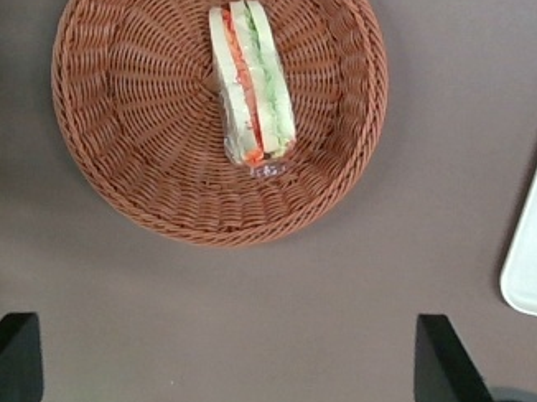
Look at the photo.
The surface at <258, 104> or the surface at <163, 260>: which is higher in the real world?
the surface at <258, 104>
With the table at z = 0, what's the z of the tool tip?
approx. 454 millimeters
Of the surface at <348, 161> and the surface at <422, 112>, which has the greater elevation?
the surface at <348, 161>
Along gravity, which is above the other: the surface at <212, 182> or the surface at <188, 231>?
the surface at <188, 231>
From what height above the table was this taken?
approx. 603 millimeters
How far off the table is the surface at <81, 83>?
approx. 29 millimeters
